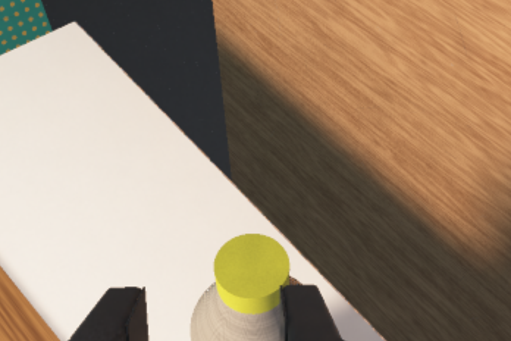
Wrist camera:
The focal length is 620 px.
In gripper coordinates, how is the bottle @ column 244, row 338 offset from the fingertips?
0.6 centimetres to the right, then 5.0 centimetres down, then 9.2 centimetres forward
For point column 138, row 108, give the up-or-down offset from the gripper's boresight in the wrist image.
1.9 centimetres up
sideways offset point column 179, row 135 vs gripper
5.0 centimetres to the left
On which side, left or right, of the fingers is point column 138, row 108?
left
How far to go forward till I'm level with point column 179, row 135?
approximately 38.3 centimetres
